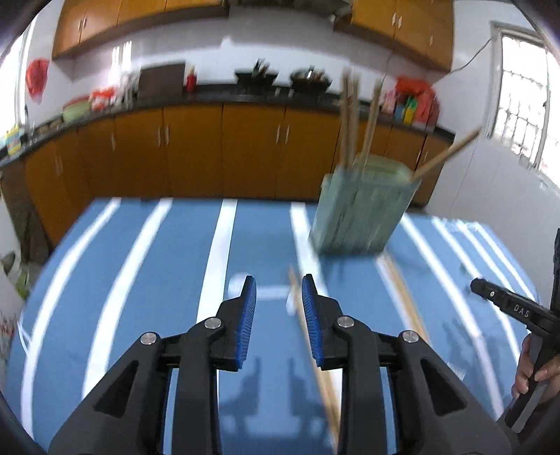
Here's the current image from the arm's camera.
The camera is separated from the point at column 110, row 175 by 46.8 inches.
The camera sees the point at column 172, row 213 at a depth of 14.5 inches.
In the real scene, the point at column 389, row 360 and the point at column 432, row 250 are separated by 16.6 inches, point to point.
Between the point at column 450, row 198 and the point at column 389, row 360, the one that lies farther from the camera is the point at column 450, row 198.
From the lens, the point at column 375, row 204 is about 10.4 inches away.
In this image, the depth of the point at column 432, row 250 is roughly 14.8 inches.
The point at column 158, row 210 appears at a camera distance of 14.5 inches.
